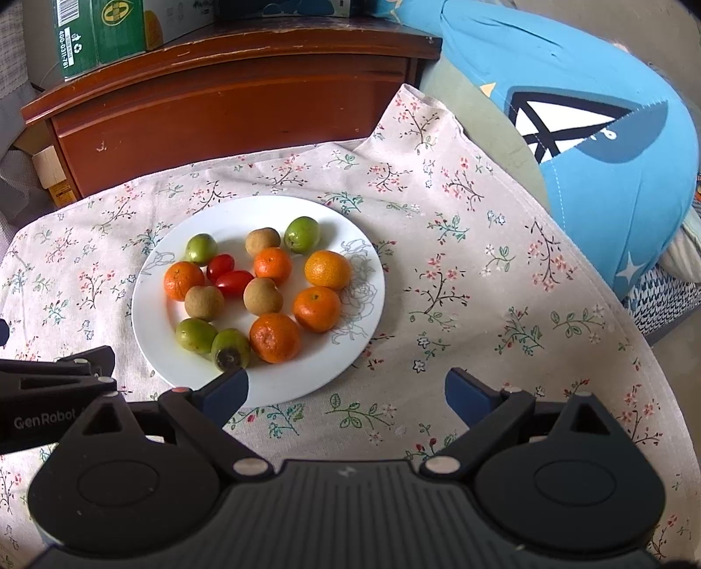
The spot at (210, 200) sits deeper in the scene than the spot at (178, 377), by 122 millimetres.
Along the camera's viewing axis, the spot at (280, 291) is 249 millimetres out.
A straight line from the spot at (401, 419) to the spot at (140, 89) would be 393 millimetres long.
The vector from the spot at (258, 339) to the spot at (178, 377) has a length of 63 millimetres.
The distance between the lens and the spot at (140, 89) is 241 millimetres.
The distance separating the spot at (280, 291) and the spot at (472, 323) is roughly 152 millimetres.
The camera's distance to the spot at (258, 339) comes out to 200 millimetres.
